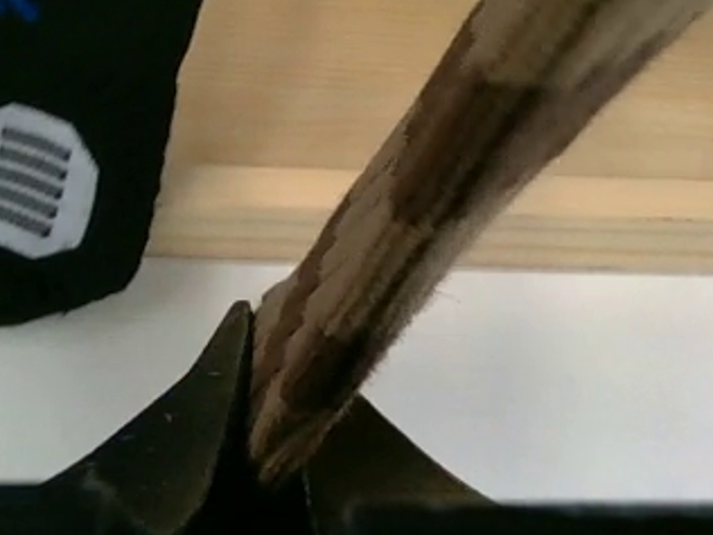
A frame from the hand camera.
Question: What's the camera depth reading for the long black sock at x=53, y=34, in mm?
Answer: The camera is 226 mm from the long black sock at x=53, y=34.

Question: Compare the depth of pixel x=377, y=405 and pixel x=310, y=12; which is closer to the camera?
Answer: Pixel x=377, y=405 is closer.

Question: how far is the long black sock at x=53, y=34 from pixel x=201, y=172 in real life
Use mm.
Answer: Around 83 mm.

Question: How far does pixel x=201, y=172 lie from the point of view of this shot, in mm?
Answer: It's roughly 299 mm from the lens.

